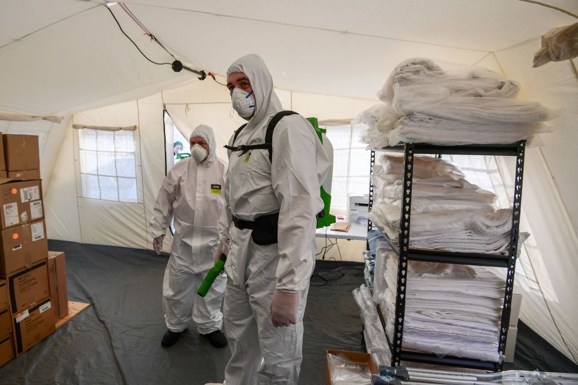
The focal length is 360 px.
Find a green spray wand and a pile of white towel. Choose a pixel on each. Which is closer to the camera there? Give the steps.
Green spray wand: at (212, 275), depth: about 186.0 cm
Pile of white towel: at (451, 108), depth: about 151.7 cm
Depths: 151.7 < 186.0
Closer to the camera: pile of white towel
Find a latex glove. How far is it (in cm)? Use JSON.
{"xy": [284, 308], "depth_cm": 146.0}
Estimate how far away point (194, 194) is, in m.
2.739
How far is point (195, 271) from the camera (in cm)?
274.3
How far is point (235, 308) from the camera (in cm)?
176.8
